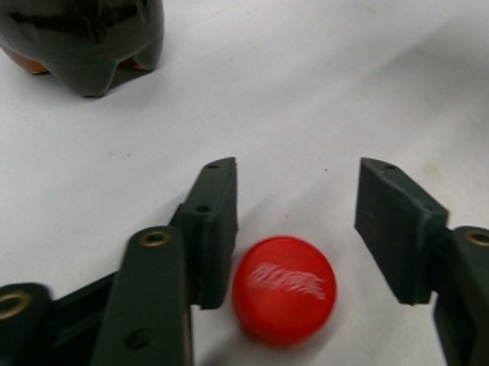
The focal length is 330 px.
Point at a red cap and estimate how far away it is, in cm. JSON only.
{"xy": [283, 290], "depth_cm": 9.5}
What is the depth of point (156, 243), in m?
0.068
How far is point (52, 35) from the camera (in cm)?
10.5
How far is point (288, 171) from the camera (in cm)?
13.0
